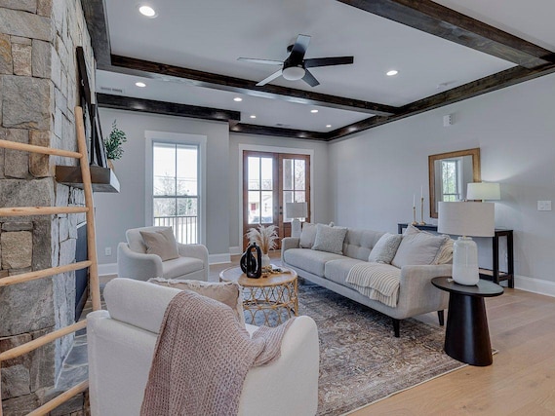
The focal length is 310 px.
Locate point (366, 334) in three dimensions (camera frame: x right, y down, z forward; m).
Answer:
(0.77, 1.11, 2.72)

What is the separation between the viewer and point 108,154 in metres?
3.72

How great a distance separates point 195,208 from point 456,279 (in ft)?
14.0

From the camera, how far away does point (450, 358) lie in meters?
2.35

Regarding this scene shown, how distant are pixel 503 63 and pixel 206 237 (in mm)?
4974

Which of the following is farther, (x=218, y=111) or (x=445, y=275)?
(x=218, y=111)

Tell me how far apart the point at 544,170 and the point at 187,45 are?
14.7ft

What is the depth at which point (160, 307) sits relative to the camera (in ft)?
3.74

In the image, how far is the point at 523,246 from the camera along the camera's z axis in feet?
13.5

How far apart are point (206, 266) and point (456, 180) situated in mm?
3961

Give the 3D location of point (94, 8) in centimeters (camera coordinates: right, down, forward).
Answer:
(-144, -157, 234)

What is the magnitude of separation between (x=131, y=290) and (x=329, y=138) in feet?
22.8

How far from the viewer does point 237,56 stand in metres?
3.56

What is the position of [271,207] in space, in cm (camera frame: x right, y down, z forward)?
(-15, -2, 706)

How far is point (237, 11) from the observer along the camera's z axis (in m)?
2.69

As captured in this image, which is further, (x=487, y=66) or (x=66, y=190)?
(x=487, y=66)

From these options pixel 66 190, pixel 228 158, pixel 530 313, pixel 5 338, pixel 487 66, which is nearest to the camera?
pixel 5 338

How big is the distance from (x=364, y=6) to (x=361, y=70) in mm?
1622

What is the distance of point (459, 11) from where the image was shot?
2.77 meters

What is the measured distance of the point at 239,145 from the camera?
6.60 meters

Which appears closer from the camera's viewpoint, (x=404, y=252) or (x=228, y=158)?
(x=404, y=252)

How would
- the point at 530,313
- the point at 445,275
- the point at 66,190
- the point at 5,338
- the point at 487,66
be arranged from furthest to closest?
the point at 487,66 > the point at 530,313 > the point at 445,275 > the point at 66,190 > the point at 5,338

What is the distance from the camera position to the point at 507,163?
425 centimetres
